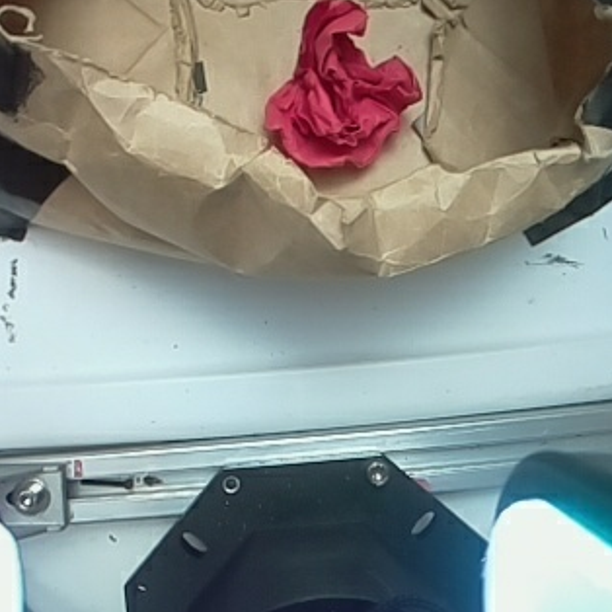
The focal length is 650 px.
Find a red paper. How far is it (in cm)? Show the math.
Position in the image: (342, 86)
Edges: (296, 63), (396, 131)
Apparent size = √((396 - 296)² + (131 - 63)²) = 121 px
Physical size ≈ 4.9 cm
Depth = focal length · physical size / apparent size = 650 · 4.9 / 121 = 26.3 cm
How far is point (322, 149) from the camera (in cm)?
25.9
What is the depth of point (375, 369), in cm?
27.4
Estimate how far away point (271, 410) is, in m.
0.27
